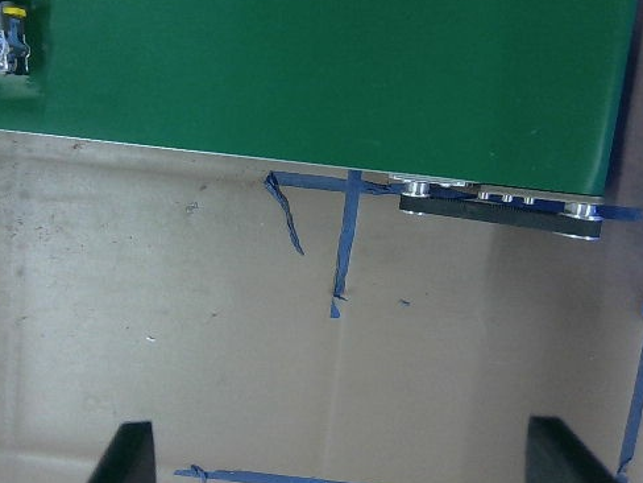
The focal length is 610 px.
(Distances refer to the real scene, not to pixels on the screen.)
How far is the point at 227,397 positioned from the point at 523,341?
0.765 feet

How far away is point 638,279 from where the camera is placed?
1.536ft

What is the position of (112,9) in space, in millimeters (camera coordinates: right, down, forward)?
(-128, -141, 361)

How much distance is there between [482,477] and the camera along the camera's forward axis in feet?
1.633

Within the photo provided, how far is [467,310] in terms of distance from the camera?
0.472m

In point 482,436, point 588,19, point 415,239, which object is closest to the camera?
point 588,19

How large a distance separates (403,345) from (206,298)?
15.6 centimetres

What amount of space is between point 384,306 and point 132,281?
0.194 metres

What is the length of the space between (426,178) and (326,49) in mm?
101

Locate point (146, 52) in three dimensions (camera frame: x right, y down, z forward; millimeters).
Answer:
(-107, -116, 365)

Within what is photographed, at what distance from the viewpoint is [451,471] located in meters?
0.497

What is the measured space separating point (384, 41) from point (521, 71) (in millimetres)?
85

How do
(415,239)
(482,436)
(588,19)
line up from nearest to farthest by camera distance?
(588,19)
(415,239)
(482,436)

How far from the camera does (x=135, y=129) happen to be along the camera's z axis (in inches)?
14.67

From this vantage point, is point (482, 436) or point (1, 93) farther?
point (482, 436)

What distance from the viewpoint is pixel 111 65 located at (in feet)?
1.202

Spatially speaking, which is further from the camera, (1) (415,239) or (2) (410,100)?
(1) (415,239)

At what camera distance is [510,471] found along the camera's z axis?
49.7cm

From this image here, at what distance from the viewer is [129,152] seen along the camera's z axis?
0.446 m

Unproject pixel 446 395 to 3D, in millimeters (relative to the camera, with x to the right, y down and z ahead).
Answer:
(96, 119, 485)

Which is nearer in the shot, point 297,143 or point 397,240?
point 297,143

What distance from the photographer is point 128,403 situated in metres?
0.483

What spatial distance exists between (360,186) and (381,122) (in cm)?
8.5
